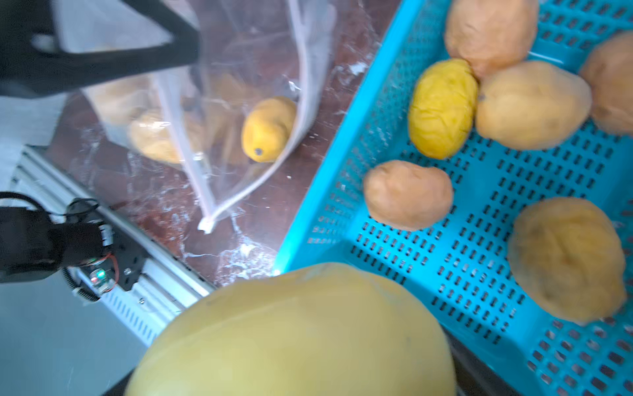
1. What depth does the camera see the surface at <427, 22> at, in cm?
Somewhere near 19.4 centimetres.
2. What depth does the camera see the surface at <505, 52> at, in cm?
Somewhere near 19.5 centimetres.
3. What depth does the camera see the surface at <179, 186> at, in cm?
Somewhere near 35.3 centimetres.
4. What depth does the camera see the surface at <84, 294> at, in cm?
Somewhere near 39.0 centimetres.
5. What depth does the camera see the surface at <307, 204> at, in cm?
Somewhere near 18.2 centimetres.
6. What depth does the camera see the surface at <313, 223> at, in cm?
Somewhere near 18.6 centimetres.
